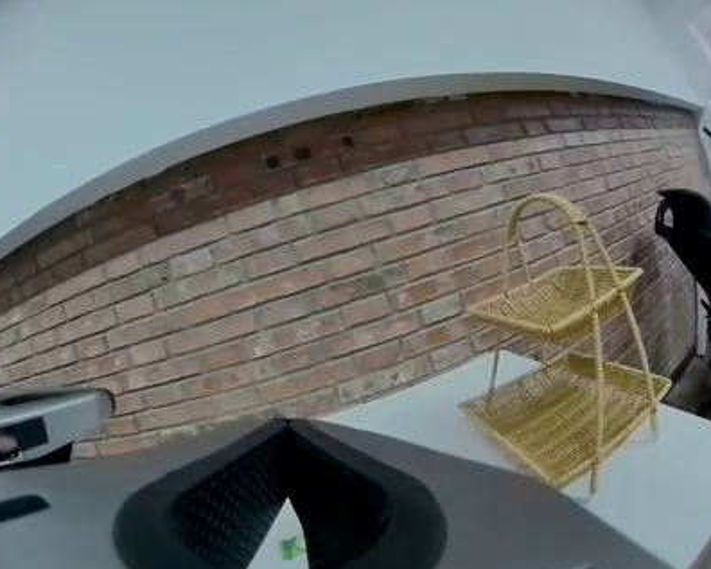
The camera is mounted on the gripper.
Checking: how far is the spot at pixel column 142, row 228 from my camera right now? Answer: Approximately 53.2 cm.
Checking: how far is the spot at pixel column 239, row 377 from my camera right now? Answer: Approximately 58.5 cm.
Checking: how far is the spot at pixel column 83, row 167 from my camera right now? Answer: Approximately 37.6 cm.
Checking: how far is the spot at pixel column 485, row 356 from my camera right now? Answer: Approximately 71.3 cm.
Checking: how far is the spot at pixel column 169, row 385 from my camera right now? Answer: Approximately 54.6 cm.
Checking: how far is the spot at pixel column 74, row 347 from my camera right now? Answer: Approximately 48.2 cm.
